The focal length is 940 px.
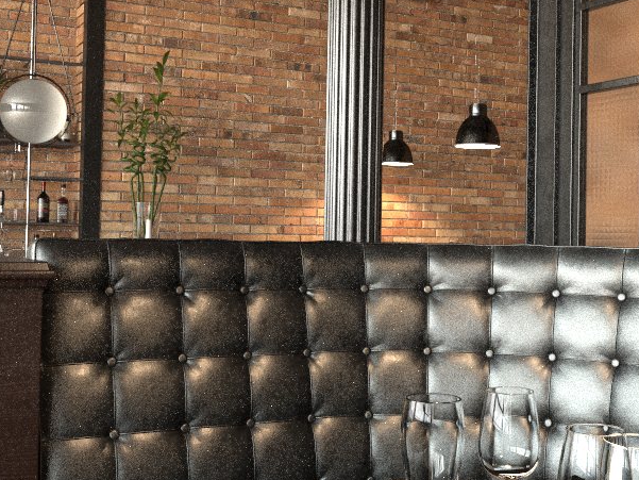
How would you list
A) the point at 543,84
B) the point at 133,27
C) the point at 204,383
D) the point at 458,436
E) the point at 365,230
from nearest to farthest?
1. the point at 458,436
2. the point at 204,383
3. the point at 365,230
4. the point at 543,84
5. the point at 133,27

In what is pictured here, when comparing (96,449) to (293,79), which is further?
(293,79)

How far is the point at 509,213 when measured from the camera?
8.44m

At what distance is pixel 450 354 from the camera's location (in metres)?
2.62

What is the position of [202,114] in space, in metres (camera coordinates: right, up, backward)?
(-0.88, 0.95, -7.15)

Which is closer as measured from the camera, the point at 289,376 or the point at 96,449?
the point at 96,449

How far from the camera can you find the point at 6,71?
6.92 m

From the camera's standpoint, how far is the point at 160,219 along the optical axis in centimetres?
702

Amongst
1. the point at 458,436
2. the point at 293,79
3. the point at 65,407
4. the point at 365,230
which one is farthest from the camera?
the point at 293,79

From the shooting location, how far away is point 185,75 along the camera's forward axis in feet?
23.2

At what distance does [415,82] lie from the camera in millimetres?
7972

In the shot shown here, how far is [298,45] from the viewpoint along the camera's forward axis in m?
7.49

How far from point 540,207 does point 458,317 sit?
1091 millimetres

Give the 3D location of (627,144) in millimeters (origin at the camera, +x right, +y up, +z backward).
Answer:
(1052, 326, -3164)

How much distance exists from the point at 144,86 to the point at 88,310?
4.85 metres

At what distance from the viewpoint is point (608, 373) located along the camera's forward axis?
2.45 meters

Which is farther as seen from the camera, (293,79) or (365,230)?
(293,79)

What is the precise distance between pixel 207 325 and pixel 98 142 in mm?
4615

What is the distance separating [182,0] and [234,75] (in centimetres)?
67

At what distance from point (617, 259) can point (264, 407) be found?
1015 mm

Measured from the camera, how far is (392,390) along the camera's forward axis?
8.54 feet

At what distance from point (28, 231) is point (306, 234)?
6.97 ft

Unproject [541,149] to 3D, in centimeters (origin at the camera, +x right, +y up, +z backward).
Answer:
(85, 35, -356)
